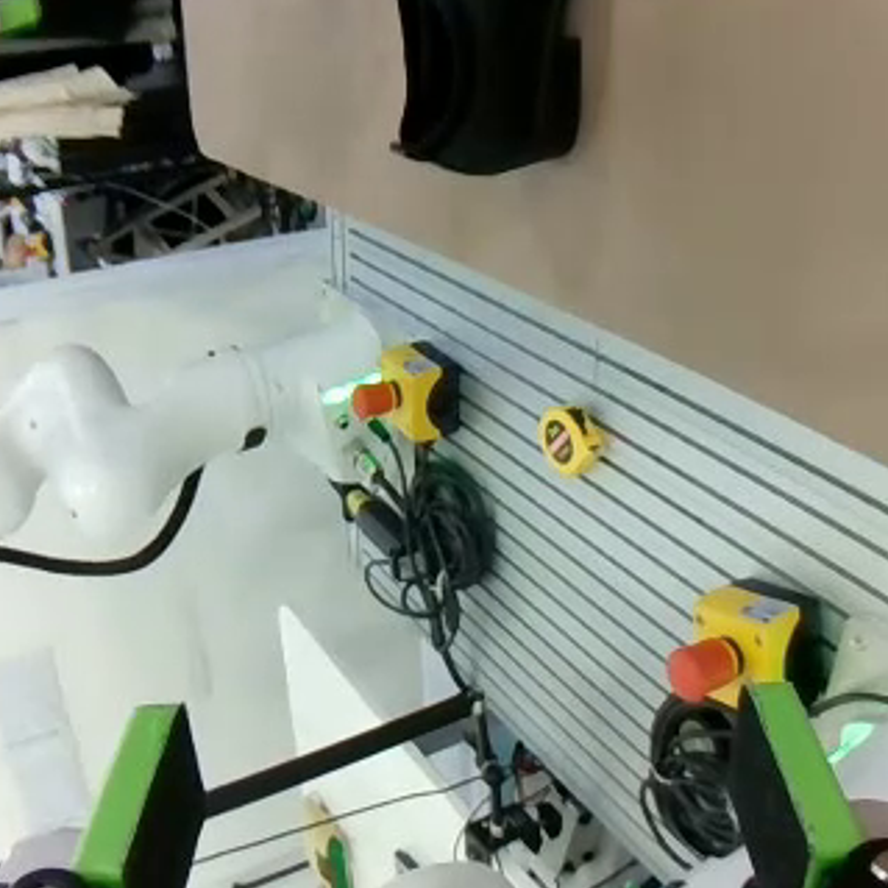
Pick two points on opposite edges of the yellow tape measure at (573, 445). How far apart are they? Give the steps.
True span ≈ 6.0 cm
Endpoints: (555, 407), (586, 470)
Apparent span = sqrt((586 - 555)^2 + (470 - 407)^2) = 70 px
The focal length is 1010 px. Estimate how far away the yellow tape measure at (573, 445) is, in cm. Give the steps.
Depth = focal length * true span / apparent span = 1010 * 6.0 / 70 = 86.6 cm
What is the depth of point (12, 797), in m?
1.702
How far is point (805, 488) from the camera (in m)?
0.659
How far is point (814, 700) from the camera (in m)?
0.682
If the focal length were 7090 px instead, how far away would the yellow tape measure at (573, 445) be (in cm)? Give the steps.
Depth = focal length * true span / apparent span = 7090 * 6.0 / 70 = 607.7 cm
